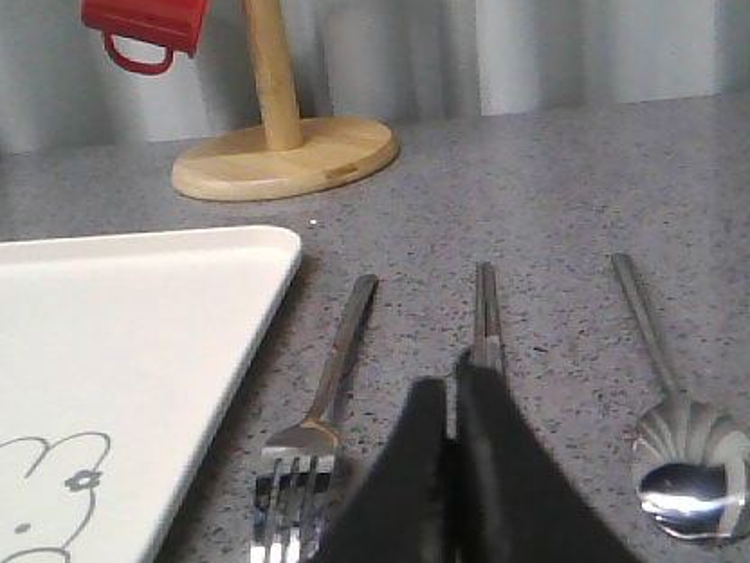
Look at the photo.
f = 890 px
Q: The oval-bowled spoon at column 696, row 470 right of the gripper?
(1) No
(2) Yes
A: 2
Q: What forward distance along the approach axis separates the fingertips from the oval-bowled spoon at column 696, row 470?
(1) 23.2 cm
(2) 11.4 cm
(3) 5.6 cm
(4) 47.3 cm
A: 2
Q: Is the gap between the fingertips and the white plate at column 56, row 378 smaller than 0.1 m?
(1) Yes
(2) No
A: 2
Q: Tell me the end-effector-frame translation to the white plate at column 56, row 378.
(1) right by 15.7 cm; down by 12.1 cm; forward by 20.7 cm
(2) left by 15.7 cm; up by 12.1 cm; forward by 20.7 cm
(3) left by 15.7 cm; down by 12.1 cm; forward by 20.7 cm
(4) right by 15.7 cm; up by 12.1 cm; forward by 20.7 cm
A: 3
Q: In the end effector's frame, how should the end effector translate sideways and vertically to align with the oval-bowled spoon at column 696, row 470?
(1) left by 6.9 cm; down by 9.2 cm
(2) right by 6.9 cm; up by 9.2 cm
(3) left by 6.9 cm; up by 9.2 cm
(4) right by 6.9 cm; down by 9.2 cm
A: 4
